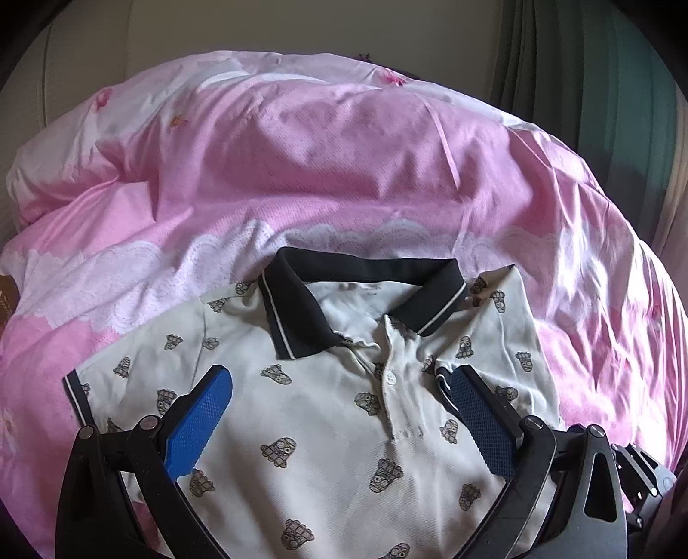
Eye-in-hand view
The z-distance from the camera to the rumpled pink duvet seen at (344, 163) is 10.5 inches.
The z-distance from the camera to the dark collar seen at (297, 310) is 8.1 inches.
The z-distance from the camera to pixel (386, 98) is 10.8 inches.
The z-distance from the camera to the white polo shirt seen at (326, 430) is 5.9 inches.
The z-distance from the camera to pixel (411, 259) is 10.1 inches.
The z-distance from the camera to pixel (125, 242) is 9.4 inches.
